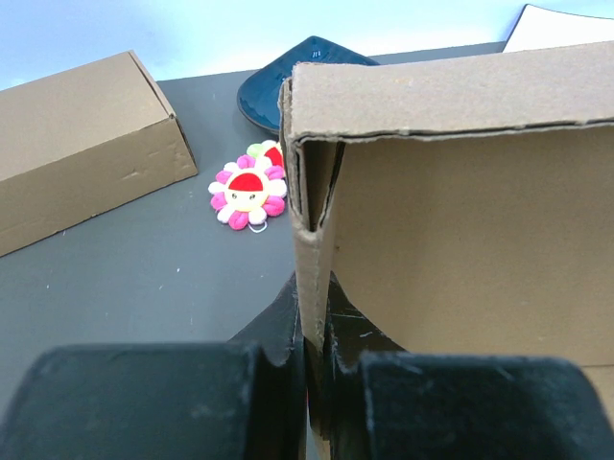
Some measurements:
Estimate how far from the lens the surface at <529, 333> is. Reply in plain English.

0.185 m or so.

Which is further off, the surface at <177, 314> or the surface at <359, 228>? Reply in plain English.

Looks like the surface at <177, 314>.

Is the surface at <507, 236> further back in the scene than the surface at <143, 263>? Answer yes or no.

No

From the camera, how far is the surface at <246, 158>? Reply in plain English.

About 0.328 m from the camera.

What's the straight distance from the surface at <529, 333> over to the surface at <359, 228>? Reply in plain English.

About 0.110 m.

